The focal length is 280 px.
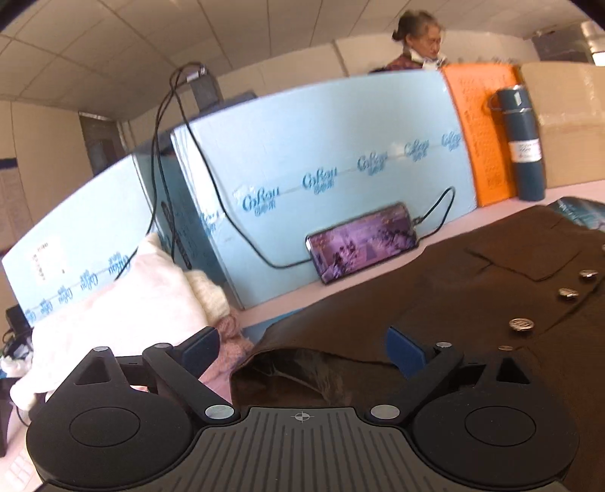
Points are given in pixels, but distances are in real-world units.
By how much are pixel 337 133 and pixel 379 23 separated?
418.2 centimetres

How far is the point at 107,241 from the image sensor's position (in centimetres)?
36.0

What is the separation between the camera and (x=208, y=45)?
2402 millimetres

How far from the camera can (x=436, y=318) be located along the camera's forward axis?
214 millimetres

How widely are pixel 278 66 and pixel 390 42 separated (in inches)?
69.38

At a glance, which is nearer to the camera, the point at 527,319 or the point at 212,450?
the point at 212,450

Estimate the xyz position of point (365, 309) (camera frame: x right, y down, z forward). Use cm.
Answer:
(5.7, 4.5, 25.7)

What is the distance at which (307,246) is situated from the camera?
39.0 centimetres

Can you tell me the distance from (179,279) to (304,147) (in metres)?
0.236

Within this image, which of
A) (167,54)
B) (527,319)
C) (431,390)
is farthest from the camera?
(167,54)

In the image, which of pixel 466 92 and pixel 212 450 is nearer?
pixel 212 450

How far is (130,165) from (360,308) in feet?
1.159

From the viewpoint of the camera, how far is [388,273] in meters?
0.307

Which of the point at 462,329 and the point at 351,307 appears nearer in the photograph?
the point at 462,329

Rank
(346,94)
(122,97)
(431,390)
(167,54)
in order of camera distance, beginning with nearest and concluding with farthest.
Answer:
1. (431,390)
2. (346,94)
3. (167,54)
4. (122,97)

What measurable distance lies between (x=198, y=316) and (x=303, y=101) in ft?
1.007

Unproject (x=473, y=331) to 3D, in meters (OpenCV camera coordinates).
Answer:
(0.129, 0.054, 0.183)

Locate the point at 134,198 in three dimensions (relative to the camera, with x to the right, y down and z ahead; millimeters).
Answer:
(-241, -88, 342)

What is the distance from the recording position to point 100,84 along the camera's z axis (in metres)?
2.020

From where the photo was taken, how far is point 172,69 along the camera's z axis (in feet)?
8.588

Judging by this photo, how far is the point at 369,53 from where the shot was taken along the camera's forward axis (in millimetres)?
3273

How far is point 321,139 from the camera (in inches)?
14.45

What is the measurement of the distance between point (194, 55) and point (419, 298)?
3642 mm
